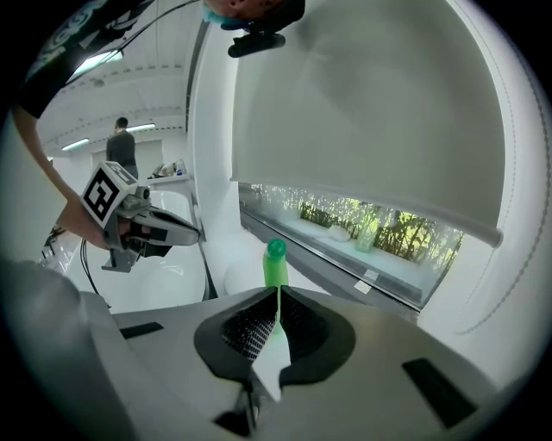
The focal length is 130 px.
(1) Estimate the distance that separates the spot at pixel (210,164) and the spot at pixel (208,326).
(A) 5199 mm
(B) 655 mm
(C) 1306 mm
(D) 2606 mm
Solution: (B)
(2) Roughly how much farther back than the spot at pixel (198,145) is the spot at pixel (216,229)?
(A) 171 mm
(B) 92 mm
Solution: (A)
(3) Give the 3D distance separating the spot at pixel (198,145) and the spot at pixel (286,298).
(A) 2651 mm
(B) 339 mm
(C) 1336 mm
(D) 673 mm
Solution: (D)
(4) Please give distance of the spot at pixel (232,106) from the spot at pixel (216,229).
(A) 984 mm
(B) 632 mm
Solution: (B)
